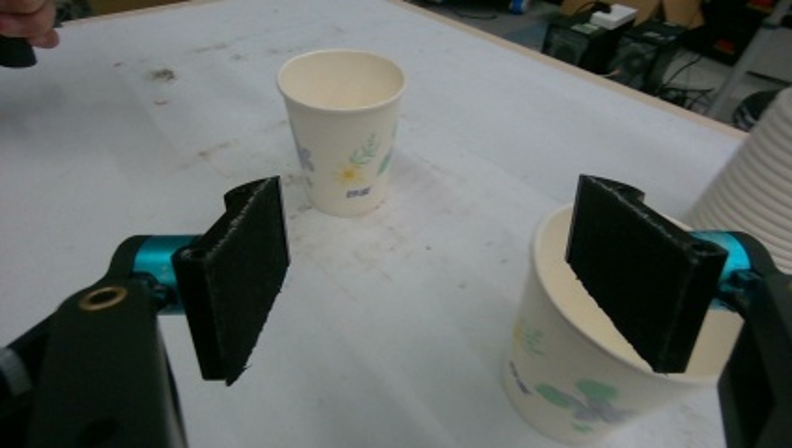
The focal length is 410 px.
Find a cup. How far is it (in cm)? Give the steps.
Position in the image: (339, 84)
Opposite edges: (332, 50), (375, 207)
Apparent size = sqrt((375 - 332)^2 + (207 - 50)^2) = 163 px
Physical size: about 9.7 cm
Distance = focal length * physical size / apparent size = 410 * 9.7 / 163 = 24.4 cm
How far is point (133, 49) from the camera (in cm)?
41.4
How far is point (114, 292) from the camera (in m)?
0.066
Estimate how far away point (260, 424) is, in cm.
16.6
